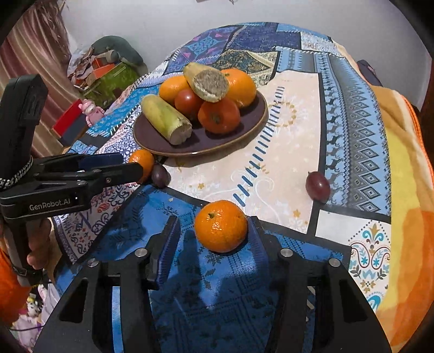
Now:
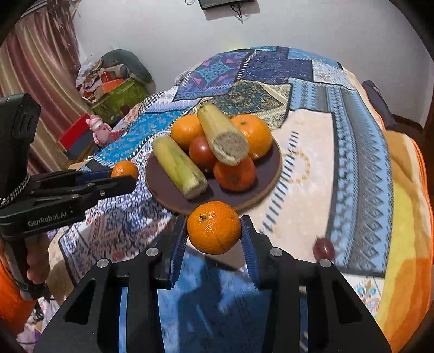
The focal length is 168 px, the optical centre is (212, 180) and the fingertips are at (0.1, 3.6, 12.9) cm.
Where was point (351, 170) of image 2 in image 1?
[339, 114]
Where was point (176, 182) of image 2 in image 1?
[162, 130]
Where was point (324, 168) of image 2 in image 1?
[311, 114]
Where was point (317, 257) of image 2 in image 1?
[311, 193]
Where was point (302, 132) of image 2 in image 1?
[288, 87]
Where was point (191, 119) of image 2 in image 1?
[177, 79]
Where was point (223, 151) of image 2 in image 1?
[204, 89]
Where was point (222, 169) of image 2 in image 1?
[205, 110]
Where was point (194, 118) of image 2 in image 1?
[181, 78]
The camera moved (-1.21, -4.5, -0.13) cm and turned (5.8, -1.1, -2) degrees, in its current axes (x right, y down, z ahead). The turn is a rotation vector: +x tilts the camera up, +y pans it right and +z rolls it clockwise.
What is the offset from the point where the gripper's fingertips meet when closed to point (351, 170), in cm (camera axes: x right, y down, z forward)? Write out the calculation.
Match in image 1: (339, 114)
Lens distortion: too large to triangulate
Estimated depth ≈ 15.0 cm
Right of the camera ≈ 16.8 cm
Down from the camera ≈ -1.2 cm
Offset = (right, down, depth) − fingertips = (16.8, -1.2, 15.0) − (0.1, 3.6, 12.9) = (16.7, -4.8, 2.1) cm
Is that point where the fingertips would close? no
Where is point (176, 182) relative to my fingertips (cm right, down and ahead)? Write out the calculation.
Match in image 1: (162, 130)
Lens distortion: too large to triangulate
Estimated depth ≈ 18.9 cm
Right of the camera = (x − centre x) × depth / focal length = (176 − 212) × 18.9 / 168 = -4.0 cm
Down from the camera = (y − centre y) × depth / focal length = (182 − 180) × 18.9 / 168 = 0.2 cm
Offset = (right, down, depth) − fingertips = (-4.0, 0.2, 18.9) − (0.1, 3.6, 12.9) = (-4.1, -3.4, 6.0) cm
Is that point where the fingertips would close? no
